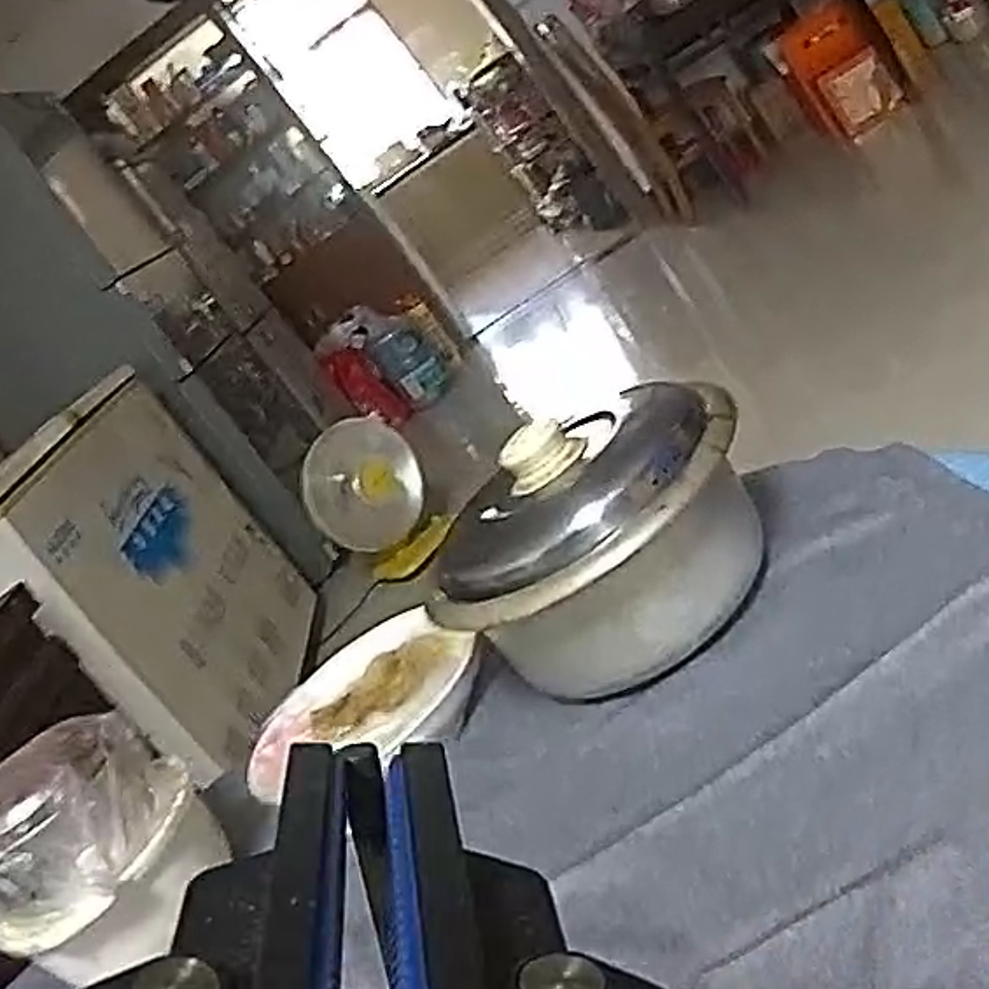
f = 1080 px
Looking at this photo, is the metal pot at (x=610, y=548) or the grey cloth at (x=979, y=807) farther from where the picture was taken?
My answer is the metal pot.
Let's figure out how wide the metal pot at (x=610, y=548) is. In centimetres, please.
19.9 centimetres
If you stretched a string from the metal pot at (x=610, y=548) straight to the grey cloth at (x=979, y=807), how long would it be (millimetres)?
Estimated: 242 millimetres.
